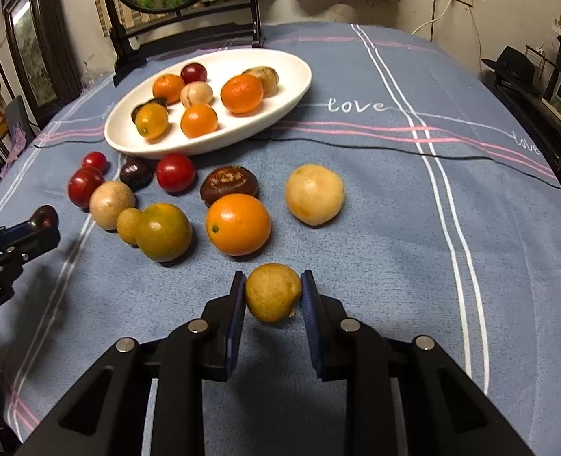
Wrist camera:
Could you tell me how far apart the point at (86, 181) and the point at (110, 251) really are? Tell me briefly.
Around 7.6 centimetres, point to point.
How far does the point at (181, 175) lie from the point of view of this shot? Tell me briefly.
Estimated at 18.3 centimetres.
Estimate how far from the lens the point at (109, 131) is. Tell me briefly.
22.1 centimetres.
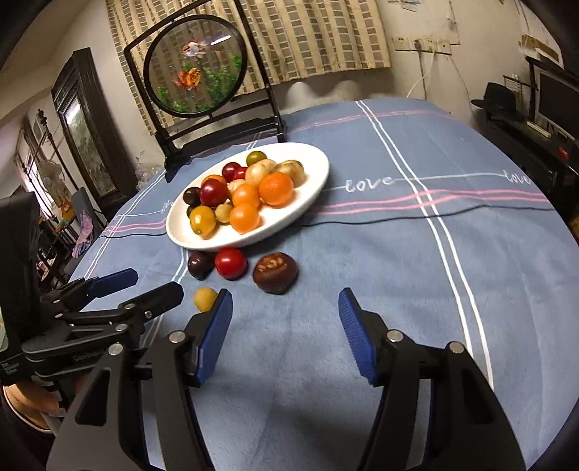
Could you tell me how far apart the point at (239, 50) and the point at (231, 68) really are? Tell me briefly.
Around 5.3 centimetres, point to point.
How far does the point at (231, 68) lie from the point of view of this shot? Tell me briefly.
Estimated at 41.9 centimetres.
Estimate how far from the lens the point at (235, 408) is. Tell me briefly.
12.8 centimetres.
